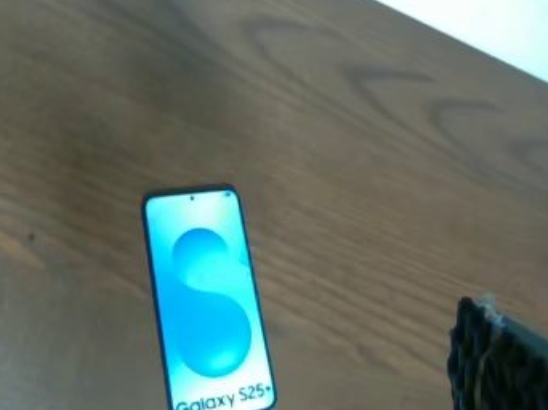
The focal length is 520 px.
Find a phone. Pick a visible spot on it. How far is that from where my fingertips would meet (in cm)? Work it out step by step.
Where the fingertips would meet: at (212, 335), depth ≈ 9.5 cm
Phone: at (215, 351), depth ≈ 35.6 cm
Ahead = object depth - fingertip depth = 35.6 - 9.5 = 26.1 cm
Right of the fingertips ≈ 0.0 cm
Down from the fingertips ≈ 10.4 cm
Total distance = sqrt(ahead^2 + right^2 + down^2) = sqrt(26.1^2 + 0.0^2 + 10.4^2) = 28.1 cm
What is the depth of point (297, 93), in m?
0.46
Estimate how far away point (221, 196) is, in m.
0.40
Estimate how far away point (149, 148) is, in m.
0.40
